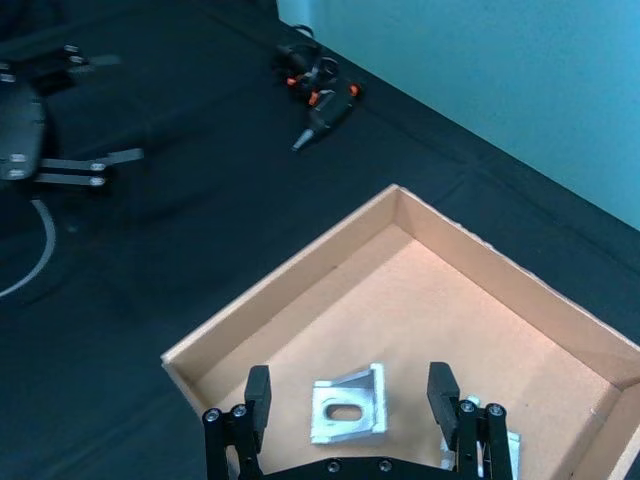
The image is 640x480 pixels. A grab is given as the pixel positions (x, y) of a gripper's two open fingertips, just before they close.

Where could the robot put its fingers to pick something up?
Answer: [[342, 407], [398, 408]]

